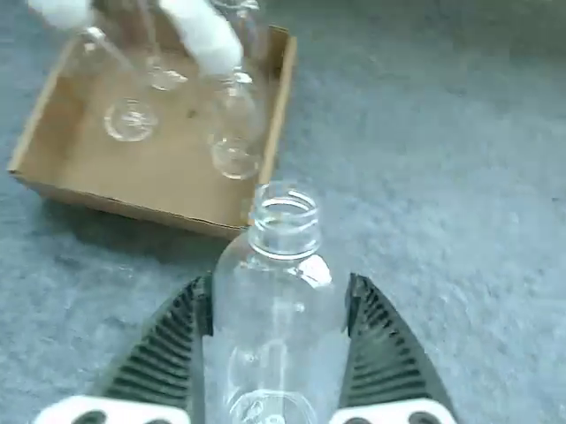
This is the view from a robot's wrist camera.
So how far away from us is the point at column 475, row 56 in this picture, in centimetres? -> 35.0 centimetres
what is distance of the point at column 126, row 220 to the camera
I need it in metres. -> 0.277 metres
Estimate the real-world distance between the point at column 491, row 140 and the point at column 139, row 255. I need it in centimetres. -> 28.2 centimetres
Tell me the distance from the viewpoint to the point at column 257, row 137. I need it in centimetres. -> 30.6 centimetres
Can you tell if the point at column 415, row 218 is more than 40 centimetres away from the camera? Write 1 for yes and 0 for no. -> 0
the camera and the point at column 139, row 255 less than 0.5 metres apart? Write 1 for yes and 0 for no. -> 1
